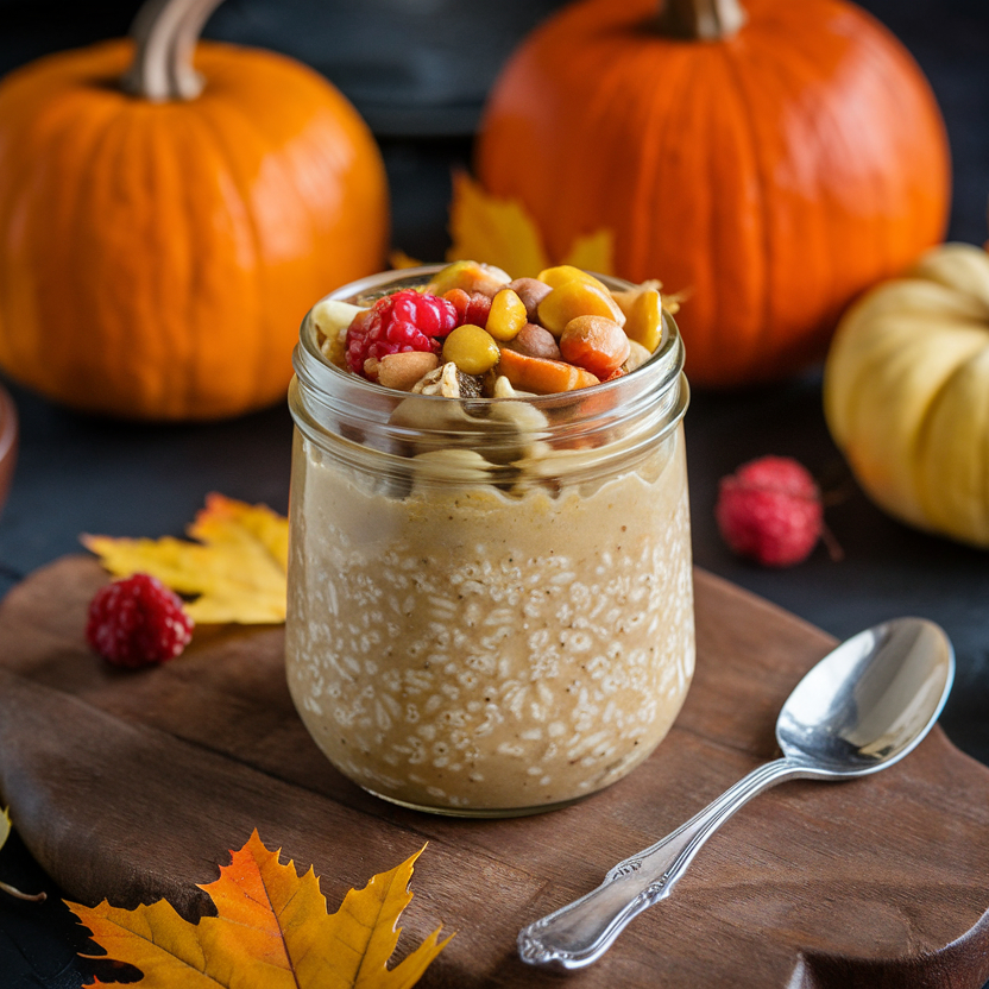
Input: Length of the topping pile? Answer in inches. Reply in plain English.
Output: The physical length of the topping pile comes to roughly 2.4 in.
Input: What distance separates the orange candy piece seen at (542,373) from the red raspberry seen at (398,327)? Answer in inches. Reply in plain English.
Output: A straight line from the orange candy piece seen at (542,373) to the red raspberry seen at (398,327) would be 1.1 in long.
Input: Width of the glass jar seen at (485,580) please. Answer in inches. Reply in plain English.
Output: The true width of the glass jar seen at (485,580) is 3.0 in.
Input: Give me a length estimate for the orange candy piece seen at (542,373). Answer in inches. Reply in plain English.
Output: In the real world, the longest dimension of the orange candy piece seen at (542,373) is about 0.7 in.
Input: Which is the closer of the two, the orange candy piece seen at (542,373) or the silver spoon? Reply in plain English.
Output: Weighing the orange candy piece seen at (542,373) against the silver spoon for camera distance, the nearer is the orange candy piece.
